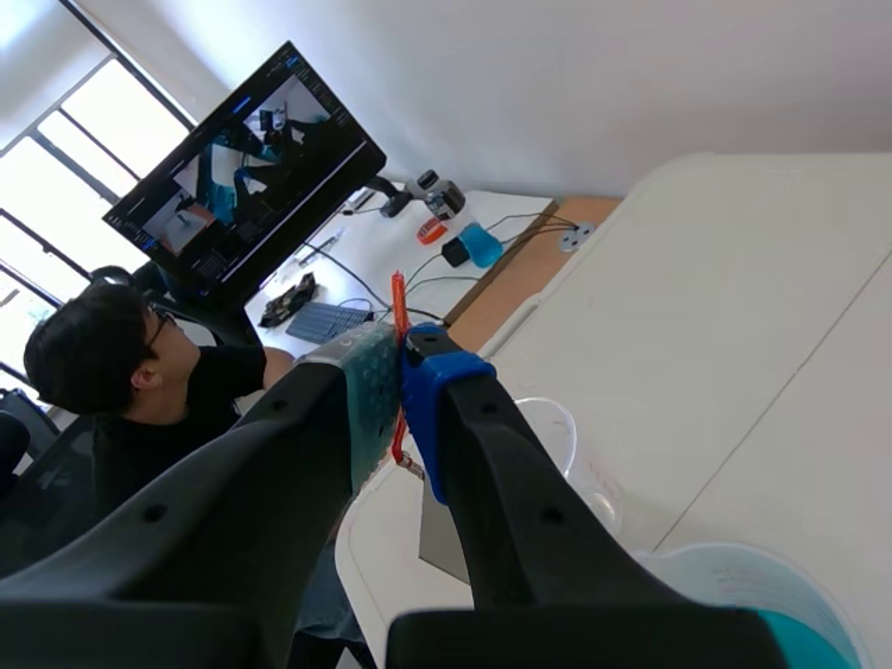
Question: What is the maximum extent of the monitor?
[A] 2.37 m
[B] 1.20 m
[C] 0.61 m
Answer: C

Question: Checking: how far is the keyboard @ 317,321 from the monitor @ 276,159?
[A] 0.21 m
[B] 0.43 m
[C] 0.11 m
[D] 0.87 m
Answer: B

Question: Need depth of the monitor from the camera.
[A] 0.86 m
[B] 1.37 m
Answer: B

